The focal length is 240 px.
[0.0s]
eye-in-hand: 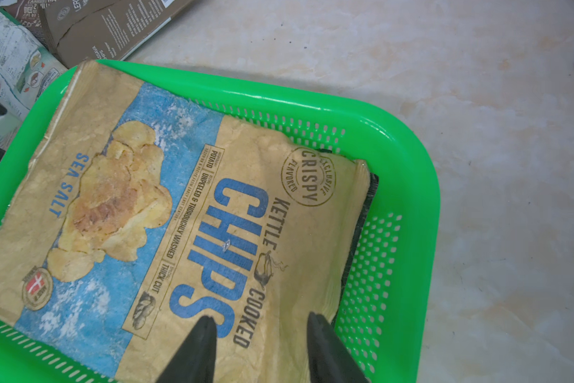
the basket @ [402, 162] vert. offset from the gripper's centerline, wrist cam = Up: 24 mm
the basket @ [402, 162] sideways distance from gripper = Right: 99 mm
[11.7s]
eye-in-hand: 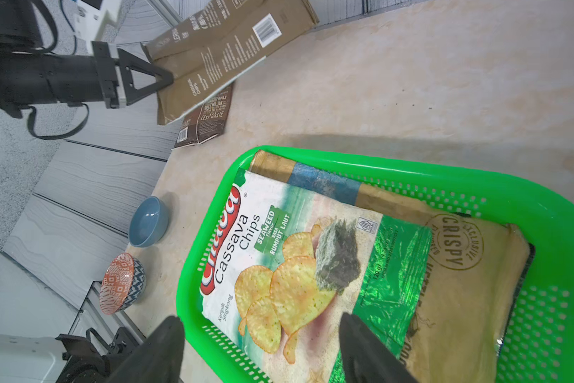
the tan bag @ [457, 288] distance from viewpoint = 188 mm
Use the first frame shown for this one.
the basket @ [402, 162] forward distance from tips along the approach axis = 97 mm
